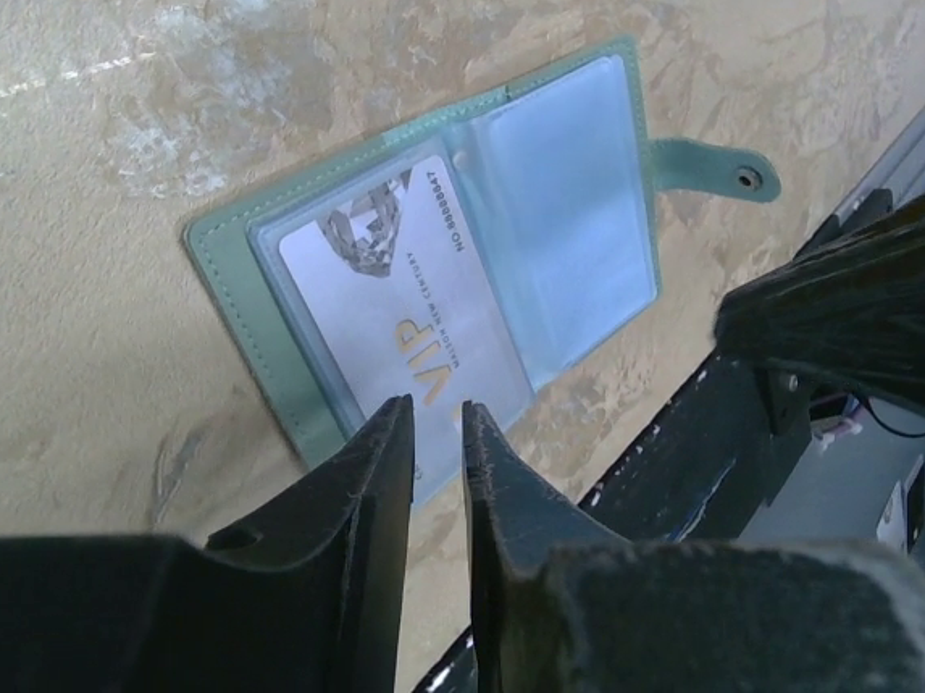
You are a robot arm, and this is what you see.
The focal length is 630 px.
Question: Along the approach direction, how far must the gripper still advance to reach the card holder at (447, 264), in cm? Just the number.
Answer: 5.0

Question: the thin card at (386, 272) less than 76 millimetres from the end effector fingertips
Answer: Yes.

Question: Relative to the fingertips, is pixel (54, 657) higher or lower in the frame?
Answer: Lower.

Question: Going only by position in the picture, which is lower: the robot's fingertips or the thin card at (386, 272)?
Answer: The robot's fingertips.

